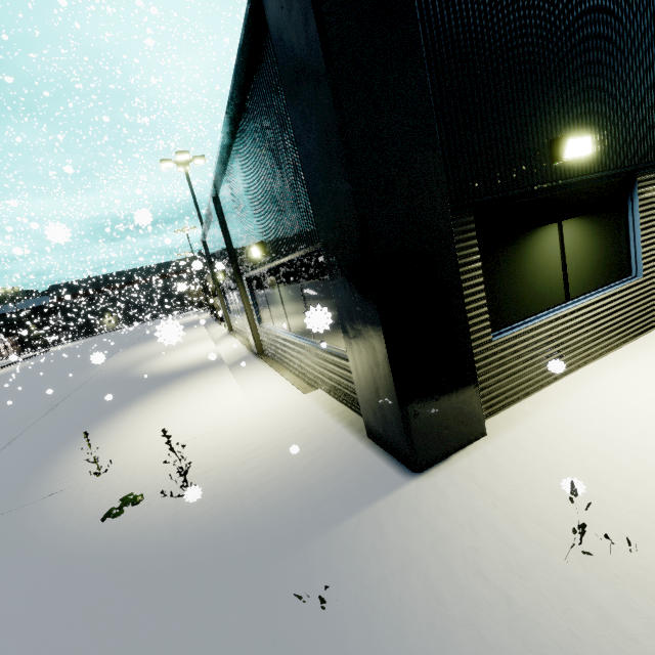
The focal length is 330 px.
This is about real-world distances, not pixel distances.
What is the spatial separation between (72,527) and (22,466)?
11.2 ft

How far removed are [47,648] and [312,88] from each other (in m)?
4.77

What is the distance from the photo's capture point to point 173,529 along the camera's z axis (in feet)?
10.6

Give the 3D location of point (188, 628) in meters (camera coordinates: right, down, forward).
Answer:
(-0.94, 2.05, 2.23)

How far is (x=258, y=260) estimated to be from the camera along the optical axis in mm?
7508

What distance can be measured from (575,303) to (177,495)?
5.46 metres

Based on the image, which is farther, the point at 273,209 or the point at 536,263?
the point at 273,209

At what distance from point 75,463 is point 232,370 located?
4.47 meters

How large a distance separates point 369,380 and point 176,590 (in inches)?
94.5

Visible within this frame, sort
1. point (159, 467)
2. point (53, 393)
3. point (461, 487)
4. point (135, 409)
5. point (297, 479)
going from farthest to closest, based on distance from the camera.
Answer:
point (53, 393) > point (135, 409) > point (159, 467) > point (297, 479) > point (461, 487)

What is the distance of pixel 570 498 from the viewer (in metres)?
2.08

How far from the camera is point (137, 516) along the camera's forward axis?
361 centimetres

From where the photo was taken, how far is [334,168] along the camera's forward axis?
9.45 ft

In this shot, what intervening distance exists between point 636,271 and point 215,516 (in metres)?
6.49

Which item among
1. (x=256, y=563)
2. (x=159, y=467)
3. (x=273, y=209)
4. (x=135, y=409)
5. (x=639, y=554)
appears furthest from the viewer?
(x=135, y=409)

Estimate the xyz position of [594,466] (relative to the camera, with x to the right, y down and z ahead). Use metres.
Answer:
(2.24, 1.17, 2.75)

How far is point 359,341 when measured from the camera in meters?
3.44

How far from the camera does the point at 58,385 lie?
15.5 meters

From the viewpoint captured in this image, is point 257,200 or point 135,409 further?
point 135,409

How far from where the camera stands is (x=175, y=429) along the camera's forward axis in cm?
582

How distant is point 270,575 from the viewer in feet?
8.15

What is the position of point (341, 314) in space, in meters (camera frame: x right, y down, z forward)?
(0.15, -0.14, 3.67)

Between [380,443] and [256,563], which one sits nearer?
[256,563]
